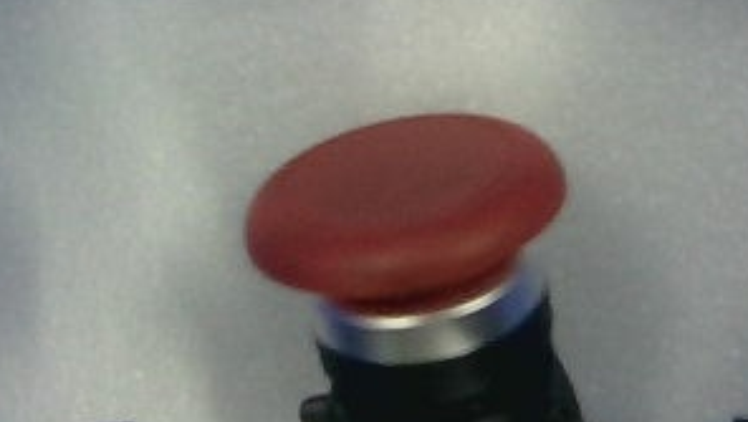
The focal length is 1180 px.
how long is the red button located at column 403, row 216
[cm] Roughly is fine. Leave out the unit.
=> 4
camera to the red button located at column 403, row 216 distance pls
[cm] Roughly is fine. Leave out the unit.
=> 15
